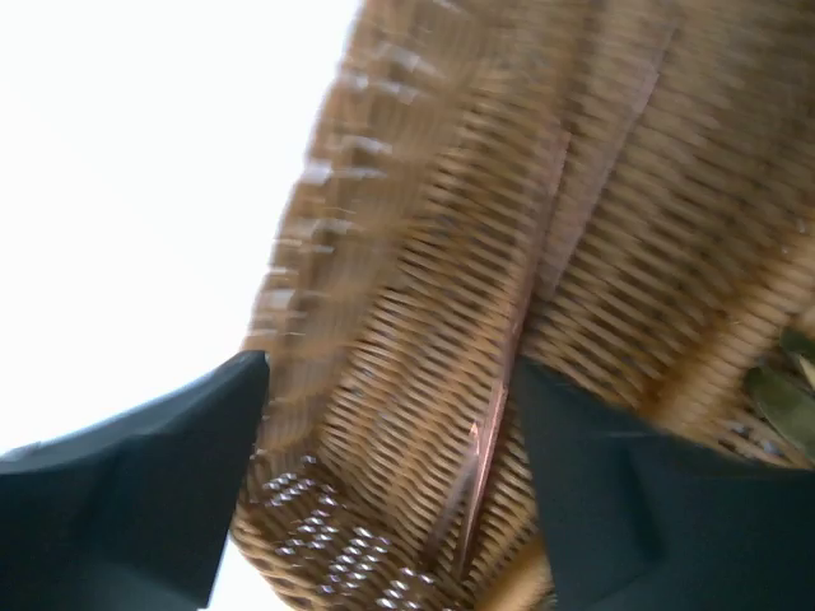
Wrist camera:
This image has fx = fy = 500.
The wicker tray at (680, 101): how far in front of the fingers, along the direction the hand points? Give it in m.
Around 0.064 m
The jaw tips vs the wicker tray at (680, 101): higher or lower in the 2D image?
Lower
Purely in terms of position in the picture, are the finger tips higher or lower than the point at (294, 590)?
Higher
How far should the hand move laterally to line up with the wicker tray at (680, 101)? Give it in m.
Right: 0.089 m
